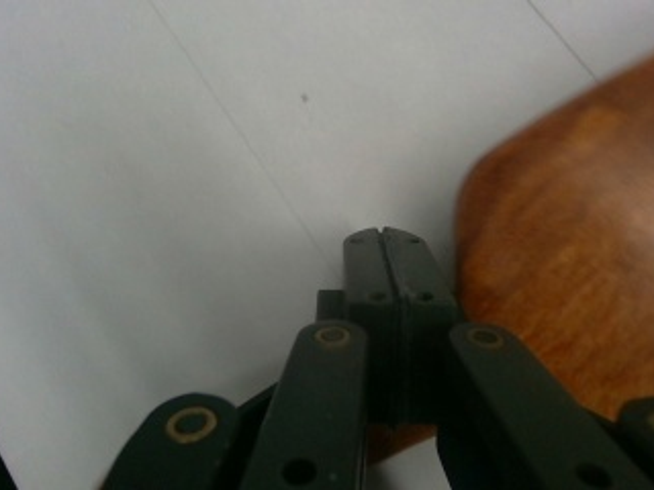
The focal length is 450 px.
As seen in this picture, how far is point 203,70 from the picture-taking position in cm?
13.8

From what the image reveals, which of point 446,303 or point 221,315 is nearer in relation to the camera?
point 446,303

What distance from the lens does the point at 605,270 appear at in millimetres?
91

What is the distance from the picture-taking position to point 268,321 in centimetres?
12.6

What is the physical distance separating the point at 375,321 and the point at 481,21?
10.3 cm

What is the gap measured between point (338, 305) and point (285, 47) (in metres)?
0.088

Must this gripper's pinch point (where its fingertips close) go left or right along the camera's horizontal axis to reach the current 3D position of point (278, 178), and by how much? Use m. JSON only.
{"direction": "left", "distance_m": 0.026}

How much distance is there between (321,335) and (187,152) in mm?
86

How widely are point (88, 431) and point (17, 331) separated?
37 millimetres

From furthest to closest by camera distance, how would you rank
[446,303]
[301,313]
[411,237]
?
[301,313] → [411,237] → [446,303]

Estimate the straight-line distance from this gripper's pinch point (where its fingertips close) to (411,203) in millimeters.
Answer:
26

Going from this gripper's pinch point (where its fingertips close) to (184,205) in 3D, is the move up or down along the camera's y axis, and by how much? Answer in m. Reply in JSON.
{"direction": "up", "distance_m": 0.018}

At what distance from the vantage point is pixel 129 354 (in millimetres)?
130

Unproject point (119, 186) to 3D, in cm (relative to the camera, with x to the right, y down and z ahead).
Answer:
(-6.3, -1.8, 13.6)

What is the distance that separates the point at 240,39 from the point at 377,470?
12.6cm

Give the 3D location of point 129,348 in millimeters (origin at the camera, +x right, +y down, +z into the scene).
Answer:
(-57, 30, 130)

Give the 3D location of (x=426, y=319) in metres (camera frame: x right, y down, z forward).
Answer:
(0.017, 0.013, 0.076)

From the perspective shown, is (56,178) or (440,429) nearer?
(440,429)

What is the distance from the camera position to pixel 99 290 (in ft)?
0.436

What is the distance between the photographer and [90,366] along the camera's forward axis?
0.130 meters

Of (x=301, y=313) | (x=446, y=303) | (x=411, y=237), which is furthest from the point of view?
(x=301, y=313)

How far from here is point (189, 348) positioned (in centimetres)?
12.8

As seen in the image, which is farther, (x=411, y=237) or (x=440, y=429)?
(x=411, y=237)

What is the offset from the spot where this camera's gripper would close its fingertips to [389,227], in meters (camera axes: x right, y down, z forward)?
(0.005, -0.011, 0.012)

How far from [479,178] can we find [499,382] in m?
0.054

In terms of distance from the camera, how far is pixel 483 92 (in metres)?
0.127

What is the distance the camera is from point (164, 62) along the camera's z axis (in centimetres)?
13.9
